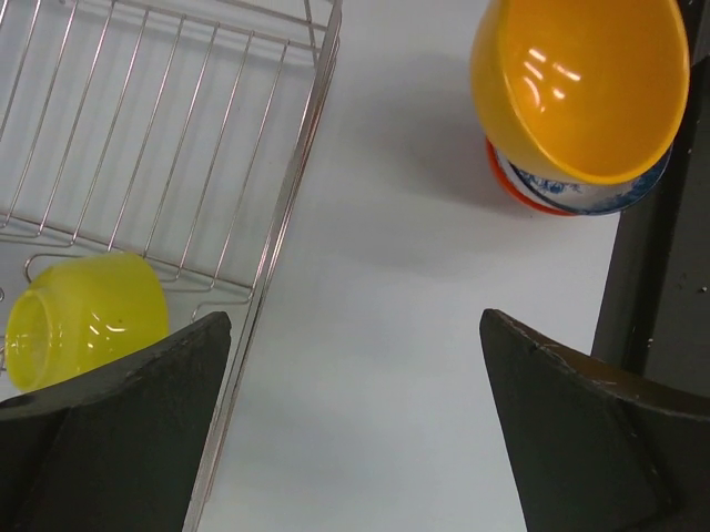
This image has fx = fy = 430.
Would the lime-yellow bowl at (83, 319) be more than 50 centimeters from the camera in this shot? No.
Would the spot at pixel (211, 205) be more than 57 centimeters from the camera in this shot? No.
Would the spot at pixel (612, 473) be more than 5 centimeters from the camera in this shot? Yes.
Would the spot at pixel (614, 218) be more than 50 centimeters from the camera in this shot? No.
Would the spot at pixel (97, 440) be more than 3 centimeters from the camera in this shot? Yes.
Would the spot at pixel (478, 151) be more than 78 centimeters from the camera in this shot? No.
